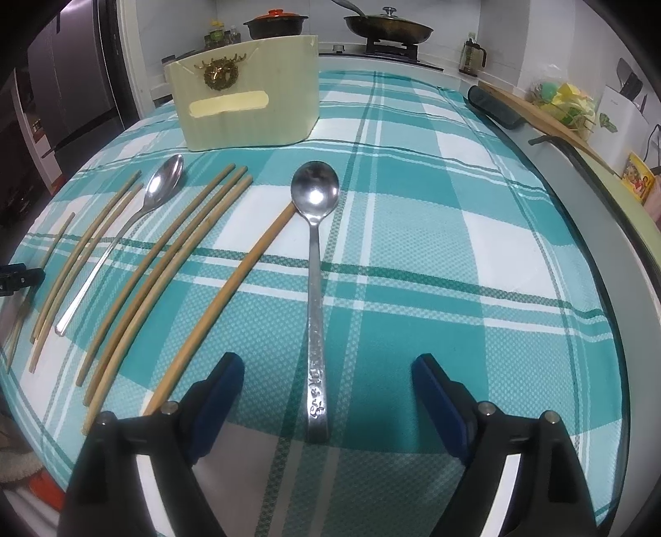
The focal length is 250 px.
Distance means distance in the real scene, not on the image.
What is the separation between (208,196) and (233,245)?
0.07 meters

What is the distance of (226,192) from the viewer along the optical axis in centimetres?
19.2

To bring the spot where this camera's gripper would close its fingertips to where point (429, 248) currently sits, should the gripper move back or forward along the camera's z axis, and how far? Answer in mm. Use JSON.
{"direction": "forward", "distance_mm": 26}

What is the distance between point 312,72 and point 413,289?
26.2cm

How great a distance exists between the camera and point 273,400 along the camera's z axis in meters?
0.11

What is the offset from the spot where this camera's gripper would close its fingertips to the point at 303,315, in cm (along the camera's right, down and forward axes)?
(-1.3, -2.1, 0.2)

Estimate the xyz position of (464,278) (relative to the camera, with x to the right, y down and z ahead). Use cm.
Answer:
(8.7, -0.5, 14.2)

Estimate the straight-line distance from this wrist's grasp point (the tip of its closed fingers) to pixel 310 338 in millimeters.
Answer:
16

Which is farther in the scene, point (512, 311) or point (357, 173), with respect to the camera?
point (357, 173)

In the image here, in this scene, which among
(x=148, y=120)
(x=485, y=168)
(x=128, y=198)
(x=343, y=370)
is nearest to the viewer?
(x=343, y=370)

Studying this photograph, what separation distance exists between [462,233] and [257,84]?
0.744 feet

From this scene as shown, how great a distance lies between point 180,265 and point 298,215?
0.290ft

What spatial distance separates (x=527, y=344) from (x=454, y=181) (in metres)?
0.16

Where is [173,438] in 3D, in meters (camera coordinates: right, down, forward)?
(-0.045, 0.045, 0.055)

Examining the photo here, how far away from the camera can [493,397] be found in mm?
101

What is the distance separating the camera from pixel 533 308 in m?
0.13

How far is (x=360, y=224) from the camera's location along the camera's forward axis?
16.8cm

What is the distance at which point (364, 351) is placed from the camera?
11.9 cm

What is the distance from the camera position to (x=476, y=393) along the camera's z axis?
0.10 m

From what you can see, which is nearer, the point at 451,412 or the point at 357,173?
the point at 451,412

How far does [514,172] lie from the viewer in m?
0.23

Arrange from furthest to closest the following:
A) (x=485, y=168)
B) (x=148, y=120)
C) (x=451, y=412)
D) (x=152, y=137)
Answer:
(x=148, y=120) → (x=152, y=137) → (x=485, y=168) → (x=451, y=412)

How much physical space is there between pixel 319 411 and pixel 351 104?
1.362 feet

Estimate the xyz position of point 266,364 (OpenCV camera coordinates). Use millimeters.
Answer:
(-29, 38, 115)

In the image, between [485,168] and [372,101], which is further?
[372,101]

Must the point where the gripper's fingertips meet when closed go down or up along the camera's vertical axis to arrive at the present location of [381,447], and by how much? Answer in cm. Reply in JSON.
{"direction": "down", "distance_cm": 3.4}

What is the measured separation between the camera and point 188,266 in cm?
15.0
